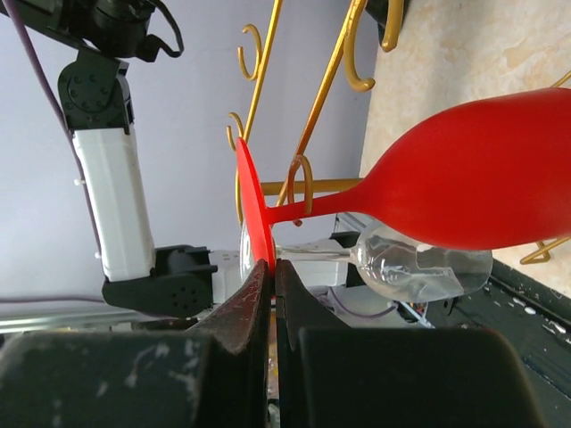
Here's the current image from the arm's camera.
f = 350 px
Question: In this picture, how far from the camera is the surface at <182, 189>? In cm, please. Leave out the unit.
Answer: 73.6

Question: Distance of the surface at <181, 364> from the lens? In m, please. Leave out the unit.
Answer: 0.032

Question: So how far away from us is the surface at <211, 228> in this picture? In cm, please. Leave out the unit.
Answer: 78.7

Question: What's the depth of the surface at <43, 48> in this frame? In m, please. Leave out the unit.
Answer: 0.578

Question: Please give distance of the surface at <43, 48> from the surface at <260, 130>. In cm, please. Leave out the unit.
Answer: 39.9

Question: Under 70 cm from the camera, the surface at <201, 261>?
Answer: Yes.

